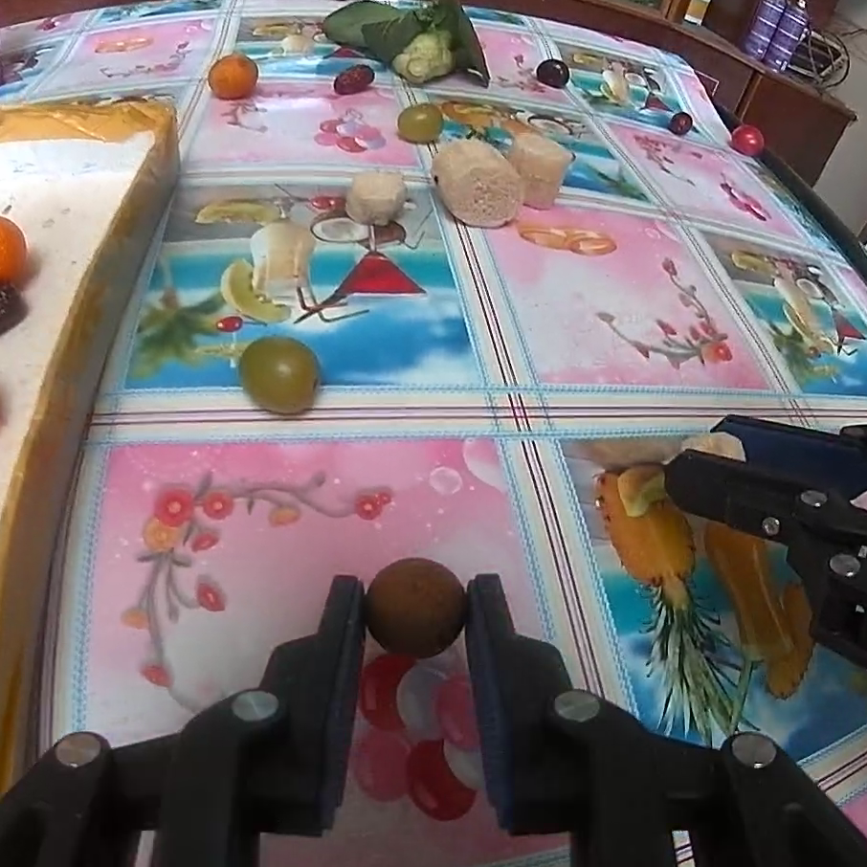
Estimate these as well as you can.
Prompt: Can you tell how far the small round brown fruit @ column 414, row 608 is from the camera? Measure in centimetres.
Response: Estimated at 10.9 cm.

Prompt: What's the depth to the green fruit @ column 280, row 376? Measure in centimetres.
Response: Somewhere near 16.7 cm.

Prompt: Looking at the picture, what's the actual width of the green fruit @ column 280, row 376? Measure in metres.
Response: Around 0.025 m, I'd say.

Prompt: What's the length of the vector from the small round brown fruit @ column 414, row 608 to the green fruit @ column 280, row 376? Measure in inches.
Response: About 3.4 in.

